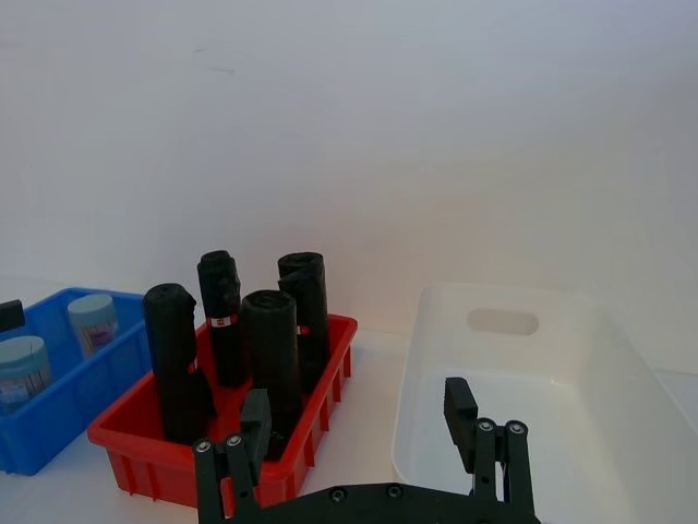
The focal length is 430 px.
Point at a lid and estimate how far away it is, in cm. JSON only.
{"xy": [23, 354], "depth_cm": 42.7}
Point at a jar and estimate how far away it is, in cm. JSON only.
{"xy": [93, 311], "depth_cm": 51.2}
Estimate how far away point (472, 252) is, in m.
0.542
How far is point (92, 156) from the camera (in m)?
0.643
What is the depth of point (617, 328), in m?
0.402
